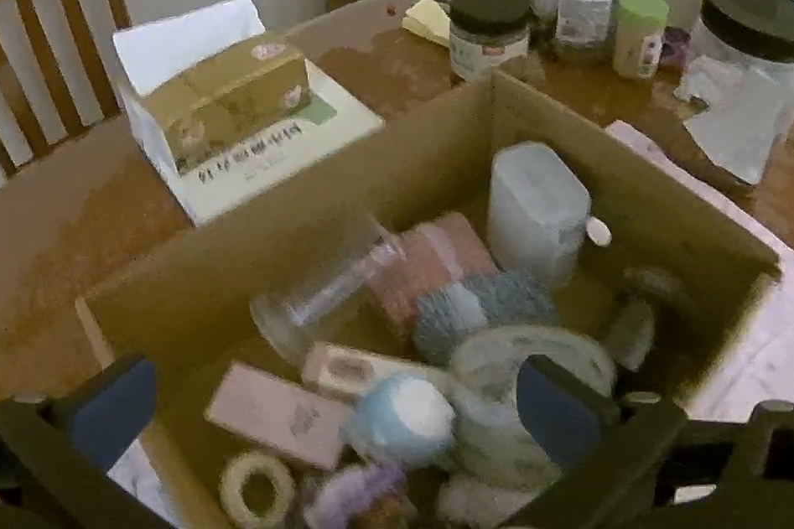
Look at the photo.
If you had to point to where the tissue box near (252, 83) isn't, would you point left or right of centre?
Right.
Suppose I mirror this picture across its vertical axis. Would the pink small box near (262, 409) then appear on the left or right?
Right.
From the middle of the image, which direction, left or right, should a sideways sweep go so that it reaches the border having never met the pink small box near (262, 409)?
Right.
